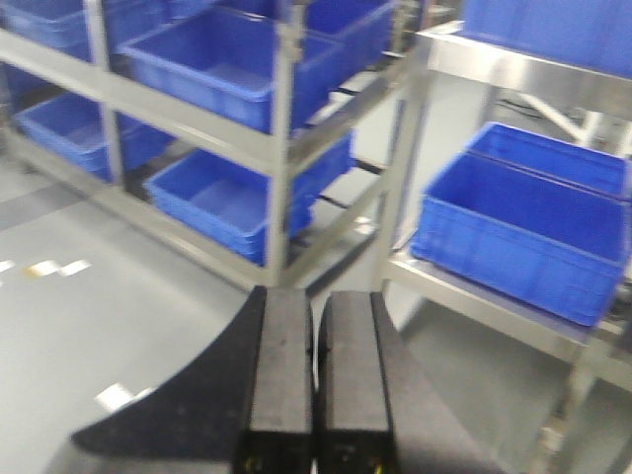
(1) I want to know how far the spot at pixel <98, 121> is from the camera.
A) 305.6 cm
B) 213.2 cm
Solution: B)
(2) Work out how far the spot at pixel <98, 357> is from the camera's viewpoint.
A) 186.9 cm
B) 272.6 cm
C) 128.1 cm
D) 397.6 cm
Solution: C)
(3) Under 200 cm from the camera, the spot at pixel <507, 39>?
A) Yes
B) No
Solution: A)
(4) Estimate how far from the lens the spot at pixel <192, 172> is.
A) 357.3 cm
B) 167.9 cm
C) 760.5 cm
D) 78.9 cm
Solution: B)
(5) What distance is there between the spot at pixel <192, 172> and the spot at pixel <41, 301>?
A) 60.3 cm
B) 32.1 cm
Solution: A)
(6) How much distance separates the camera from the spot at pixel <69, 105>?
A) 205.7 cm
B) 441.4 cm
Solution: A)
